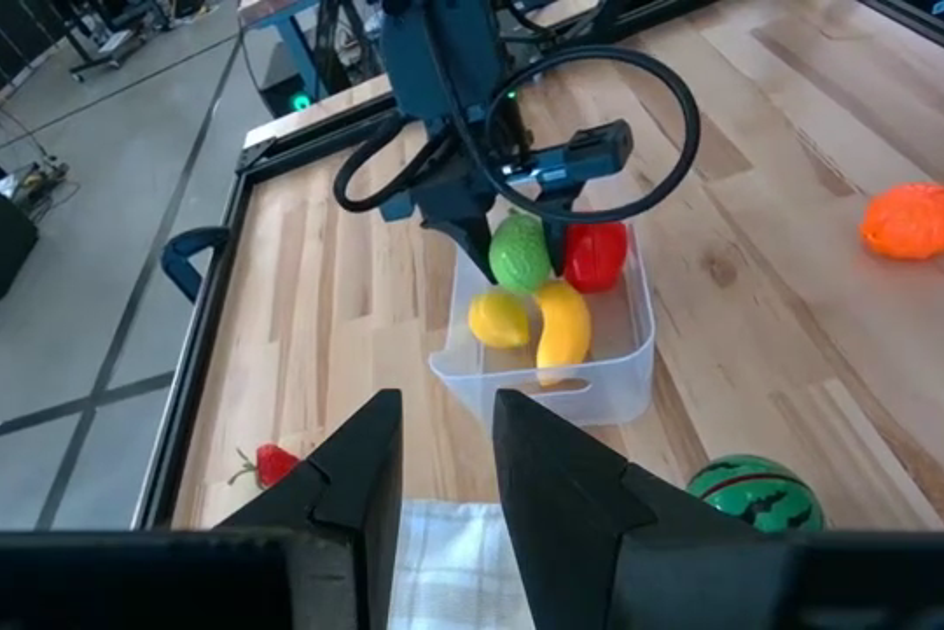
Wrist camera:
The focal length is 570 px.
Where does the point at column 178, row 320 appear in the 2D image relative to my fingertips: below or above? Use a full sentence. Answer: The point at column 178, row 320 appears above the fingertips in the 2D image.
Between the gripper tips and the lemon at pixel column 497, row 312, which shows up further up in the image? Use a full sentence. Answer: The lemon at pixel column 497, row 312 is further up in the image.
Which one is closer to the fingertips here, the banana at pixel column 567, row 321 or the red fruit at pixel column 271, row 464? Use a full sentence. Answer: Considering the banana at pixel column 567, row 321 and the red fruit at pixel column 271, row 464, the one nearest the gripper tips turns out to be the banana.
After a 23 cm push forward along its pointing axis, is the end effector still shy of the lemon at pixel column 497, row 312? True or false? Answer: true
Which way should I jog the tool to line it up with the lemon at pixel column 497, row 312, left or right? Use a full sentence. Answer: The lateral correction needed for the lemon at pixel column 497, row 312 is to the right.
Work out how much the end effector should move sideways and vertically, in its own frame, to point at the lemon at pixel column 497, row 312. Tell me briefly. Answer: Move 5.8 cm right and 8.6 cm down.
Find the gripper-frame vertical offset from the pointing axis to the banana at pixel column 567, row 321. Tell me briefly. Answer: Move 8.0 cm down.
